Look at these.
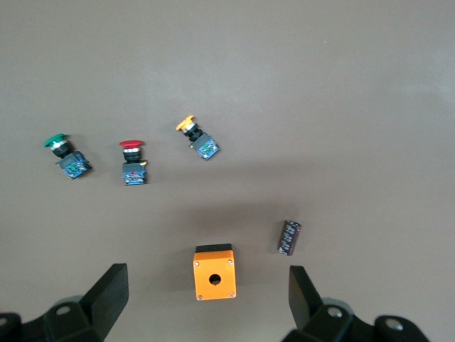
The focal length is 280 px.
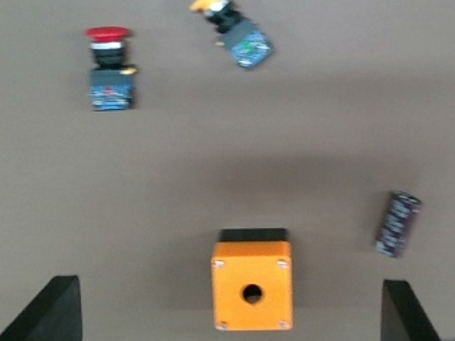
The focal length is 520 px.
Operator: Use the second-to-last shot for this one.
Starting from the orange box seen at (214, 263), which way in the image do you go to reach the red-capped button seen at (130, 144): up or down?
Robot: up
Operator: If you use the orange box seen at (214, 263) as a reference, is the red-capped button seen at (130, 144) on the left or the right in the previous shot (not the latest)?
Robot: left
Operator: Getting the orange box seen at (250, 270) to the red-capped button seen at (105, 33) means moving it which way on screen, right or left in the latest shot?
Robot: left
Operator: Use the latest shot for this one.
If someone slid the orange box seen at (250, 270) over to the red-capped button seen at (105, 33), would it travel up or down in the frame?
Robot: up
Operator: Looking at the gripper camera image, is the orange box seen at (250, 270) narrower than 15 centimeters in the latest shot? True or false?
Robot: true
